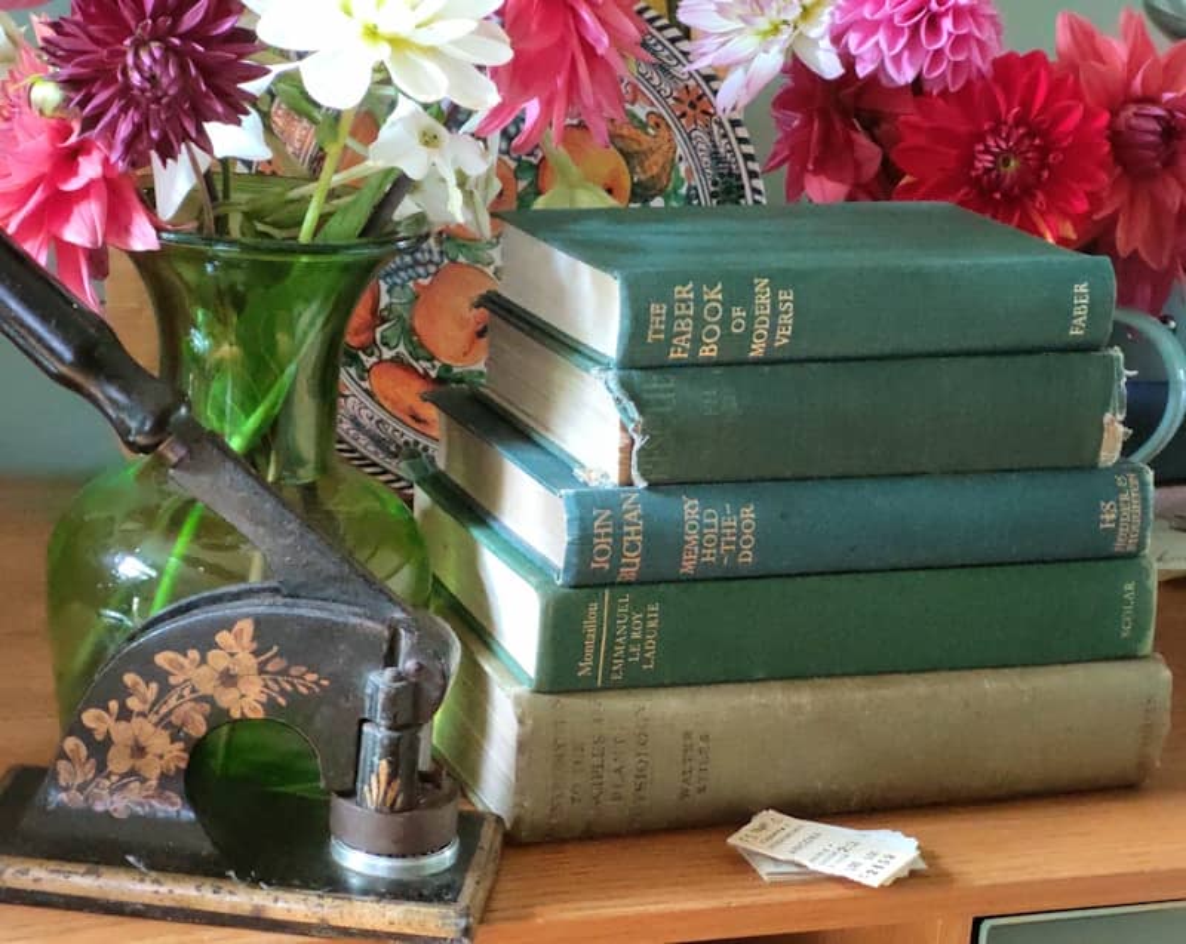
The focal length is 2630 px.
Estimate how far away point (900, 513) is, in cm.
102.4
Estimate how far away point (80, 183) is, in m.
0.95
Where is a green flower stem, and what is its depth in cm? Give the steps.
Pixel: (237, 448)
Edges: (148, 614), (312, 332)
Span in the image = √((312 − 148)² + (614 − 332)²) = 326 px
True span ≈ 12.5 cm
Depth = focal length × true span / span in the image = 2630 × 12.5 / 326 = 100.8 cm
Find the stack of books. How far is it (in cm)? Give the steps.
Pixel: (790, 523)
Edges: (429, 535), (1146, 506)
Span in the image = √((1146 − 429)² + (535 − 506)²) = 718 px
True span ≈ 27.9 cm
Depth = focal length × true span / span in the image = 2630 × 27.9 / 718 = 102.2 cm
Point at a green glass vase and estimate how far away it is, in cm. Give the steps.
Pixel: (275, 426)
Edges: (190, 772), (292, 243)
Span in the image = √((292 − 190)² + (772 − 243)²) = 539 px
True span ≈ 20.6 cm
Depth = focal length × true span / span in the image = 2630 × 20.6 / 539 = 100.5 cm
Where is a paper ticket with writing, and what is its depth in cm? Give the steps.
Pixel: (829, 848)
Edges: (730, 836), (925, 866)
Span in the image = √((925 − 730)² + (866 − 836)²) = 197 px
True span ≈ 7.5 cm
Depth = focal length × true span / span in the image = 2630 × 7.5 / 197 = 100.1 cm
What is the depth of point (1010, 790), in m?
1.06
